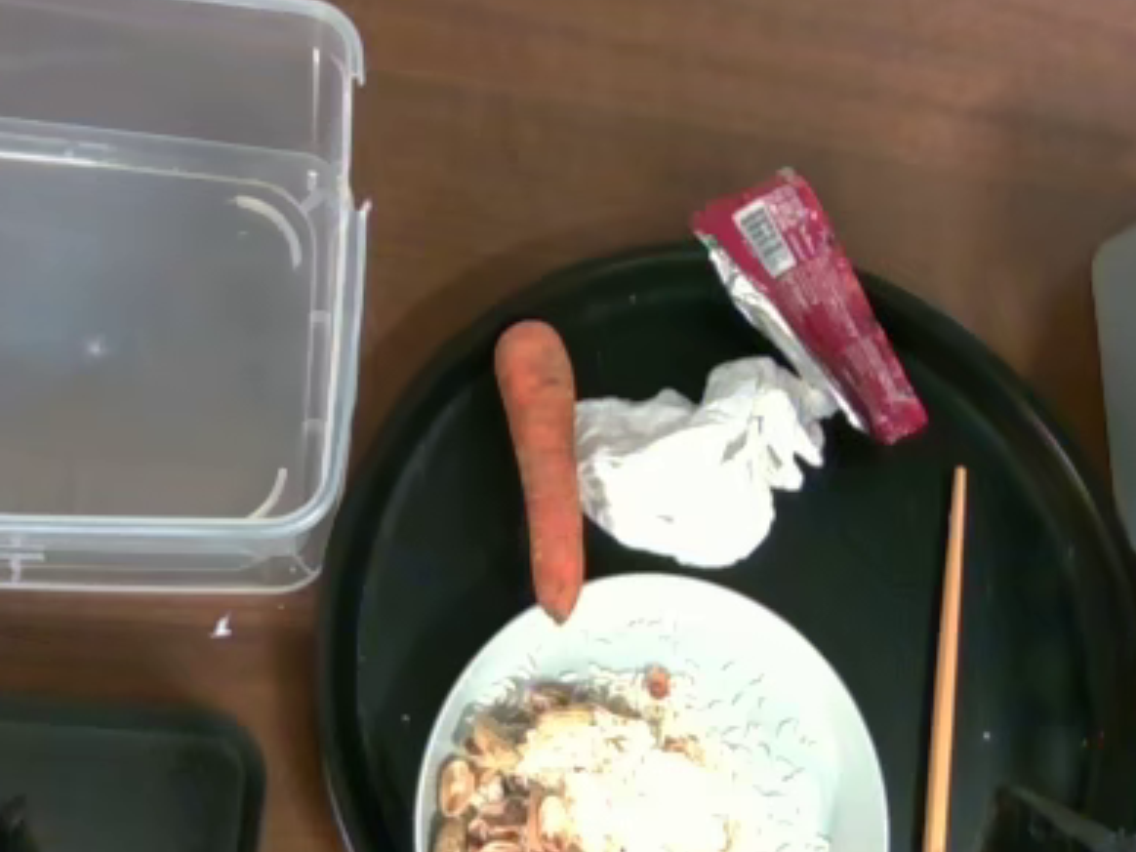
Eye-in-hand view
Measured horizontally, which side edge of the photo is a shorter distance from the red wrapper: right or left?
right
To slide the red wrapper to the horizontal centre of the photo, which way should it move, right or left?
left
